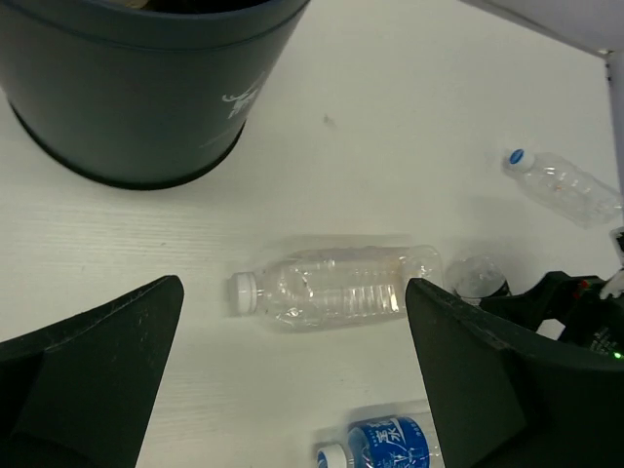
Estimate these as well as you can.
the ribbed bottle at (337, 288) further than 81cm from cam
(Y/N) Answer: N.
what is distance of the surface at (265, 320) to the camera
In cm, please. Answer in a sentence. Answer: The depth of the surface at (265, 320) is 41cm.
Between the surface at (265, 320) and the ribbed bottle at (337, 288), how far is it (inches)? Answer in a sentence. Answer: Taking depth into account, the ribbed bottle at (337, 288) and the surface at (265, 320) are 3in apart.
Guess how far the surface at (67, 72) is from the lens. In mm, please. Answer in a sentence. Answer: From the viewpoint of this photo, the surface at (67, 72) is 194mm away.
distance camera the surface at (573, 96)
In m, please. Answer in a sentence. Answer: From where the picture was taken, the surface at (573, 96) is about 0.69m away.
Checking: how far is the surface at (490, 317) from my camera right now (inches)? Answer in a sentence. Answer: From the lens, the surface at (490, 317) is about 4in away.
